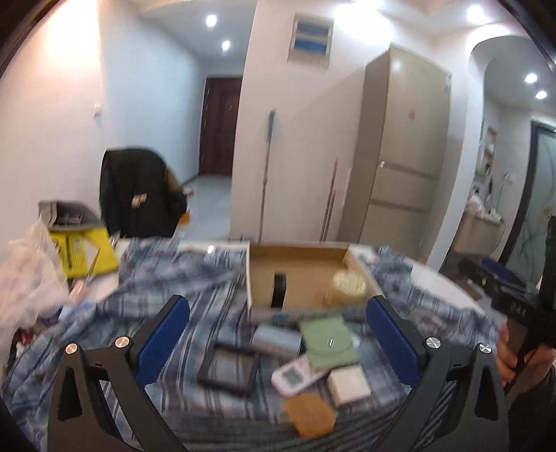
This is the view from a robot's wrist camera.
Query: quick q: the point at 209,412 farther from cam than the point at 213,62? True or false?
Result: False
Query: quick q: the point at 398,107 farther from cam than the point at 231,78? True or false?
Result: False
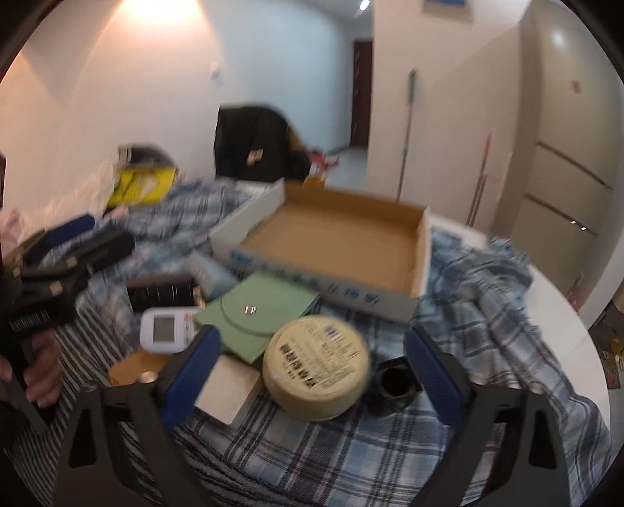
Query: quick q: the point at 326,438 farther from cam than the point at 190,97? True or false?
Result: False
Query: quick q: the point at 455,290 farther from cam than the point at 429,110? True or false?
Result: False
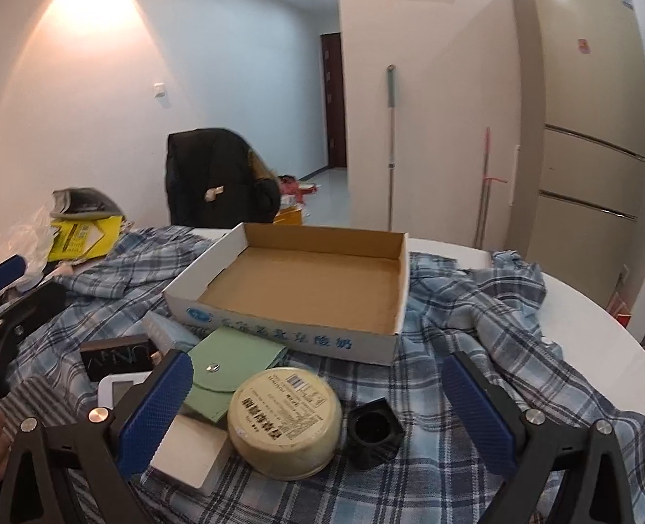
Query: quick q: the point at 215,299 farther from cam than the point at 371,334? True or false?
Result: True
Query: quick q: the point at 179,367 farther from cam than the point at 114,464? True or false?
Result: True
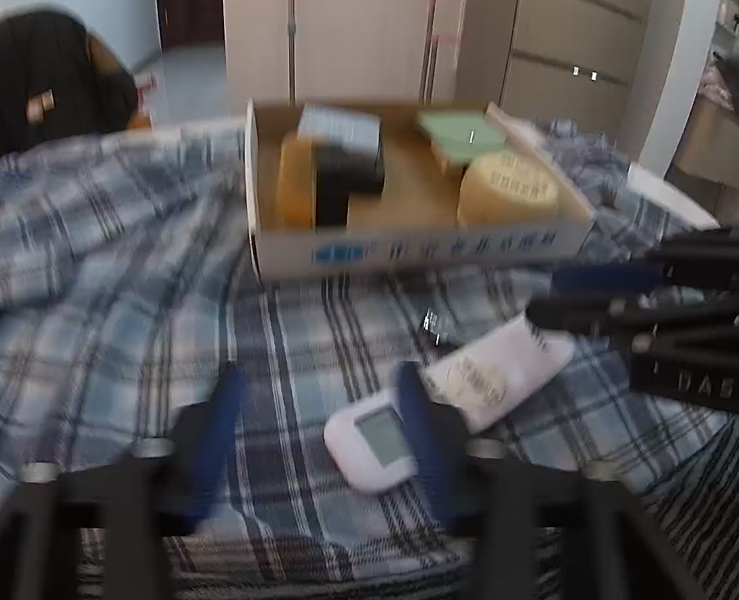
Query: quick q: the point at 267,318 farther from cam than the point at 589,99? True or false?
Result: False
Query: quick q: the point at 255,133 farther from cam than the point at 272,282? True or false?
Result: True
